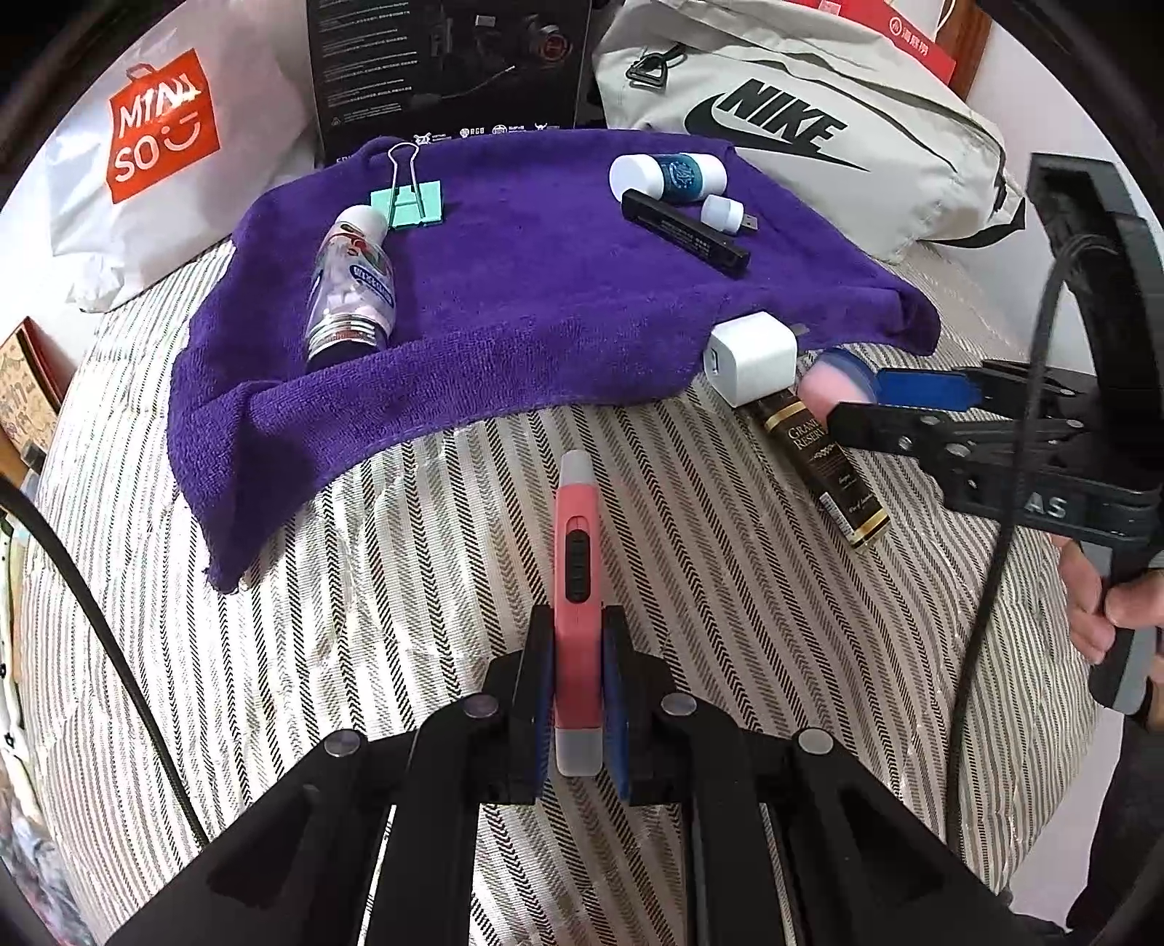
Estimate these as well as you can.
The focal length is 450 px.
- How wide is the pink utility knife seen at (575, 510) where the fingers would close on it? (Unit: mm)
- 12mm
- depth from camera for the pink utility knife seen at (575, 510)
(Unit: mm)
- 120mm
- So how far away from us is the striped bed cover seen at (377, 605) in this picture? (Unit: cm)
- 12.5cm
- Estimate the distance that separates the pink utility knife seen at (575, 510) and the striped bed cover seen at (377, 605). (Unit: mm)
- 68mm
